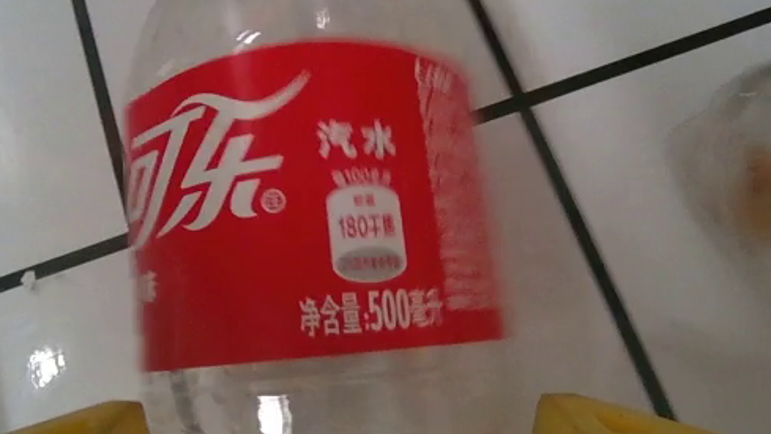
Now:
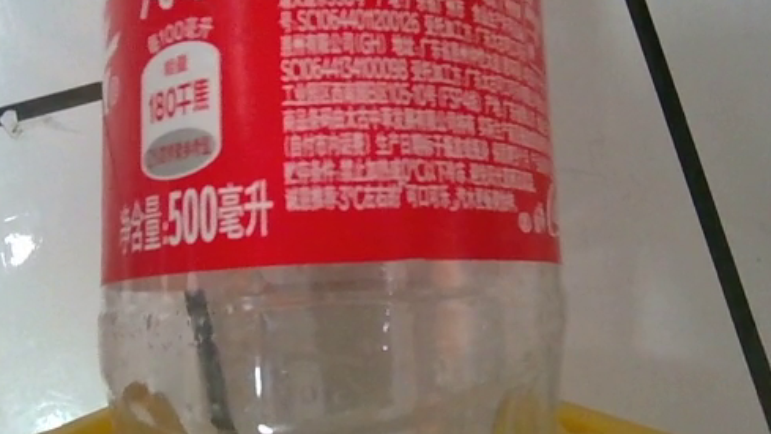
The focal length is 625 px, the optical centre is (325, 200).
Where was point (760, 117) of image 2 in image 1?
[653, 225]
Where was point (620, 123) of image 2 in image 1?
[535, 240]
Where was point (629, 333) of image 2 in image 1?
hidden
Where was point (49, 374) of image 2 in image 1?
out of view
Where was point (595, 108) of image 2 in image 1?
[512, 229]
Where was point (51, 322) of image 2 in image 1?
out of view
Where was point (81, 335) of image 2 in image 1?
out of view
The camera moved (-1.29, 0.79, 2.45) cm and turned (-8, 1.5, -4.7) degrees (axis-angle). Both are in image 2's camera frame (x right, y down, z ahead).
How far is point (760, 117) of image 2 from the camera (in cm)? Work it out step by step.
In image 1: (653, 225)
Lens distortion: small
Corrected for the turn = (653, 225) rotated by (8, -1.5, 4.7) degrees = (633, 164)
Disparity in x = 633 - 760 = -127 px
Pixels from centre = 633 - 325 = 308 px
Depth = (focal length * move right - pixels from centre * move ahead) / disparity = (625 * (-1.29) - 308 * 2.45) / (-127) = (-806.25 - 754.6) / (-127) = -1560.85 / (-127) = 12.3 cm
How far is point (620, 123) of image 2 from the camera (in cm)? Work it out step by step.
In image 1: (535, 240)
Lens distortion: small
Corrected for the turn = (535, 240) rotated by (8, -1.5, 4.7) degrees = (516, 169)
Disparity in x = 516 - 620 = -104 px
Pixels from centre = 516 - 325 = 191 px
Depth = (focal length * move right - pixels from centre * move ahead) / disparity = (625 * (-1.29) - 191 * 2.45) / (-104) = (-806.25 - 467.95) / (-104) = -1274.2 / (-104) = 12.3 cm
